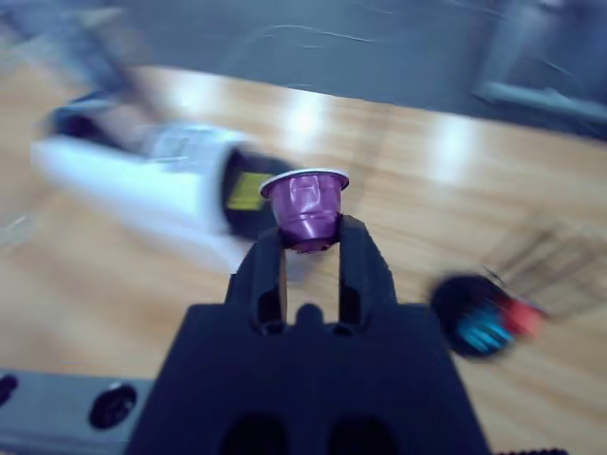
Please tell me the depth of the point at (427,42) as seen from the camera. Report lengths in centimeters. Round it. approx. 180 cm
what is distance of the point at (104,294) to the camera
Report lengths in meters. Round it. approx. 0.43 m
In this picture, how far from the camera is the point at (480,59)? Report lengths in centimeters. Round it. approx. 169 cm
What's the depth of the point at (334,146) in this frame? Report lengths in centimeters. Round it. approx. 51 cm
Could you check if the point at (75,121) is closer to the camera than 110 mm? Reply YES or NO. NO
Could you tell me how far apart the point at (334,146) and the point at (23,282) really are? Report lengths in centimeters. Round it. approx. 57 cm
